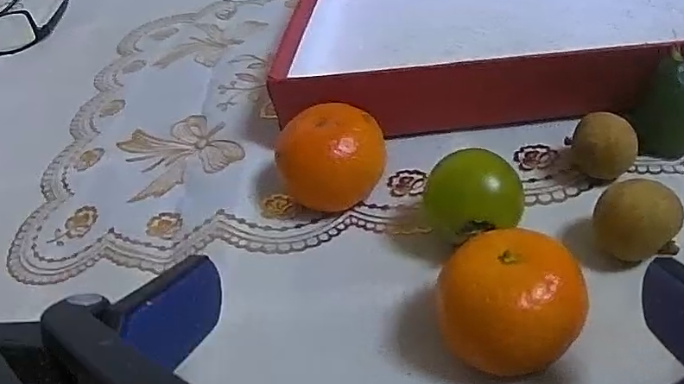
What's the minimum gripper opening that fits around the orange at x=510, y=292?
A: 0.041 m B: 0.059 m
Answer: A
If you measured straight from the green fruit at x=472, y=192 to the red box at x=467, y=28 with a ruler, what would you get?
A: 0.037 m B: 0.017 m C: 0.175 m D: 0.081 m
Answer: C
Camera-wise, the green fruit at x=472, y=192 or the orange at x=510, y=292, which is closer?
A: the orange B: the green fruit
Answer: A
